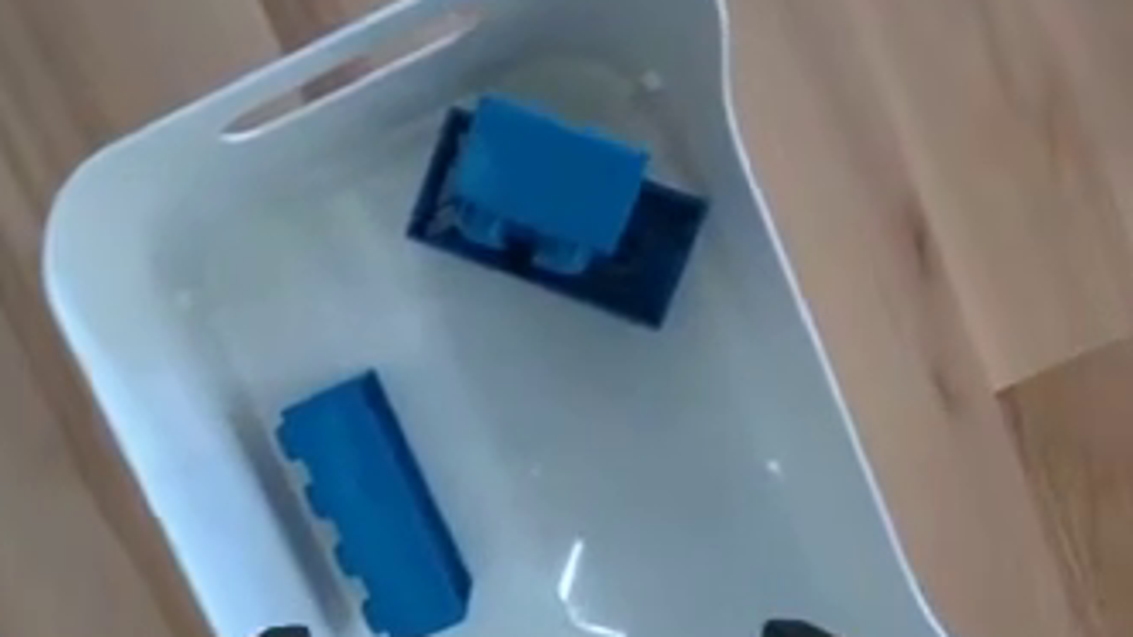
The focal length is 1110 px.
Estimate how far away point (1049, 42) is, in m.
0.270
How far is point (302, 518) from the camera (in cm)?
29.4
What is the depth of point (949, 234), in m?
0.279
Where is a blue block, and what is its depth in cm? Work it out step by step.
Location: (340, 436)
Opposite edges: (320, 392), (430, 631)
Size in the image = √((430 − 320)² + (631 − 392)²) = 263 px
True size ≈ 6.3 cm
Depth = focal length × true size ÷ size in the image = 1110 × 6.3 ÷ 263 = 26.6 cm
